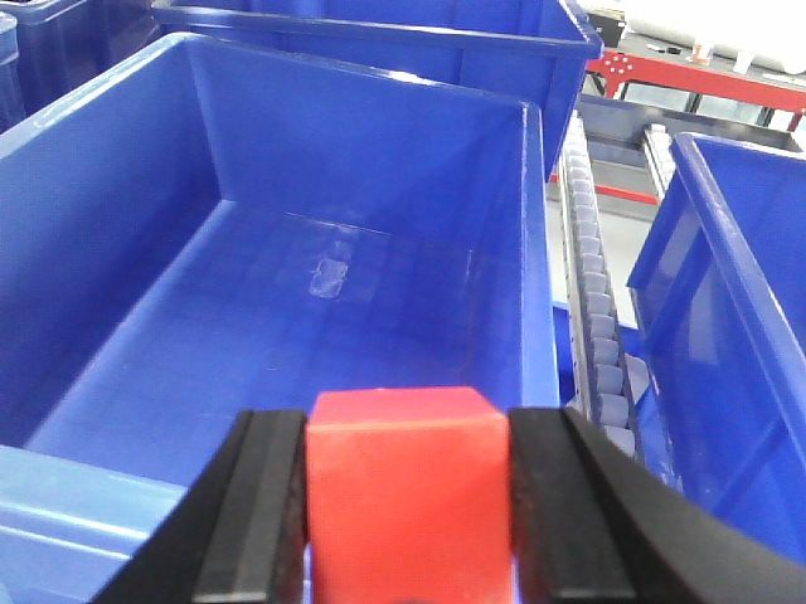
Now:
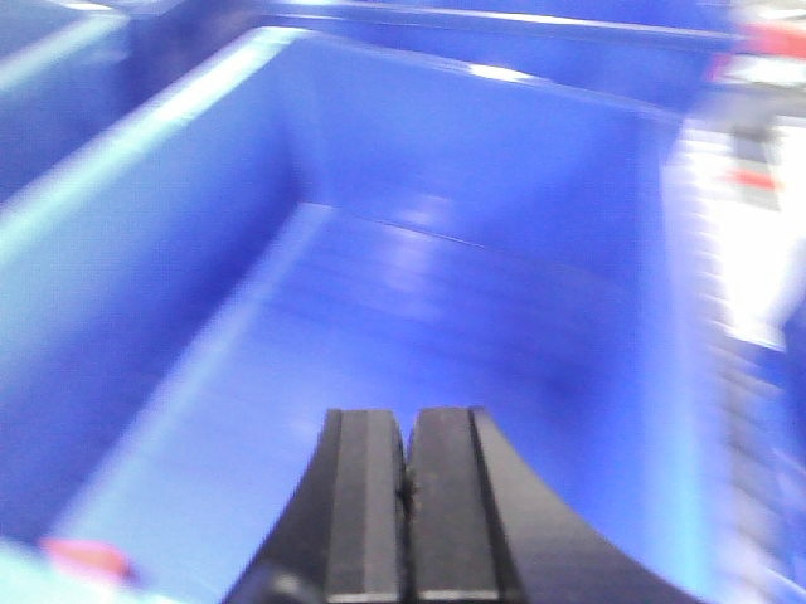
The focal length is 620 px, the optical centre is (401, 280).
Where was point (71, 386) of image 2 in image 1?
out of view
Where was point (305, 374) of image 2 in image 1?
[213, 346]
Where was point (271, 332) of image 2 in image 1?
[178, 311]
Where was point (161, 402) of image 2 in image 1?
[71, 376]
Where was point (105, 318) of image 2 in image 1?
[11, 293]
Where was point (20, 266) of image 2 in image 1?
out of view
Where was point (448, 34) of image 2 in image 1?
[337, 37]
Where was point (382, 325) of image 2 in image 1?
[286, 301]
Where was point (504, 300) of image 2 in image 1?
[399, 275]
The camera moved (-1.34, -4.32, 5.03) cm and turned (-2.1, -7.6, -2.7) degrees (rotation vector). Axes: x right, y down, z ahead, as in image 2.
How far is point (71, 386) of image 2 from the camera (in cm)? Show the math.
Same point in image 1: out of view, so can't triangulate
Depth by eye ≈ 39.3 cm
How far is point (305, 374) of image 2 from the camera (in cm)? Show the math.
Same point in image 1: (213, 346)
Lens distortion: small
Corrected for the turn = (213, 346) rotated by (2.1, 7.6, 2.7) degrees = (298, 315)
Shift in y = 315 - 374 = -59 px
Pixels from centre = 315 - 280 = 35 px
Depth = (focal length · move down - pixels from centre · move ahead) / shift = (620 · (-4.32) - 35 · 5.03) / (-59) = (-2678.4 - 176.05) / (-59) = -2854.45 / (-59) = 48.4 cm
